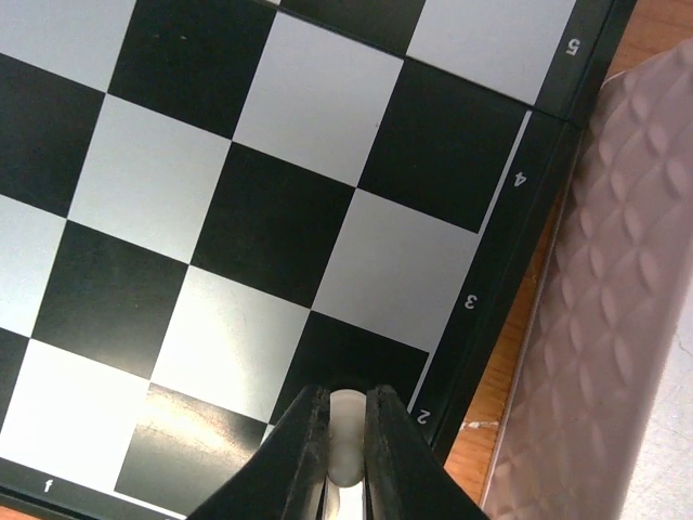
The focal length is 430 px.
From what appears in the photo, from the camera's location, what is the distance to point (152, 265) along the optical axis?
103 mm

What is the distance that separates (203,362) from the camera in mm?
105

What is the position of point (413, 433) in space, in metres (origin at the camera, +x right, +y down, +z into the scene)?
(0.011, 0.028, 0.068)

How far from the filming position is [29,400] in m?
0.11

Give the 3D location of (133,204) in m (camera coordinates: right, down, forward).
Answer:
(-0.051, -0.013, 0.102)

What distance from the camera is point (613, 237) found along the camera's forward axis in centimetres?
9.1

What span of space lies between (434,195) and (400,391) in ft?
0.16

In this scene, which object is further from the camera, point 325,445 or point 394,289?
point 394,289

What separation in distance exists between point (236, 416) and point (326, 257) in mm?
47

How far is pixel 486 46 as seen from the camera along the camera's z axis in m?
0.10

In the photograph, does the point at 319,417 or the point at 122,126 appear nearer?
the point at 319,417

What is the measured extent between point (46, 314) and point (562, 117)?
135 millimetres

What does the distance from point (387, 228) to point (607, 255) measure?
0.05 metres

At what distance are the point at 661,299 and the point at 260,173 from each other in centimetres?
8.5

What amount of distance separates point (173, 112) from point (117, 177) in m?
0.02

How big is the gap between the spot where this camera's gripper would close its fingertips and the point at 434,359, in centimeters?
2.4

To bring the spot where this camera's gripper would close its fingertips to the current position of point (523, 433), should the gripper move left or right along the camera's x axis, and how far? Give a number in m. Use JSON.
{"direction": "right", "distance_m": 0.045}

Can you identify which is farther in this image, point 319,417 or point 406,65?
point 406,65

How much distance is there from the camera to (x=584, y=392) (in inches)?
3.47

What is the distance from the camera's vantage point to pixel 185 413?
10.7 centimetres

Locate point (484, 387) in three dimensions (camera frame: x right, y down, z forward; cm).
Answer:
(4.0, 3.7, 12.2)

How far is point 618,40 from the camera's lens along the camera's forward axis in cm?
9.9

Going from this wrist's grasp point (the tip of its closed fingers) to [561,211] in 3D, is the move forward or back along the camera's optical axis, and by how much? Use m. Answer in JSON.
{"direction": "forward", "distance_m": 0.019}

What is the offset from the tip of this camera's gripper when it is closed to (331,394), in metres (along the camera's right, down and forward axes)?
(-0.005, 0.001, 0.007)

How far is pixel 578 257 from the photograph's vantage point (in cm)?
10.2
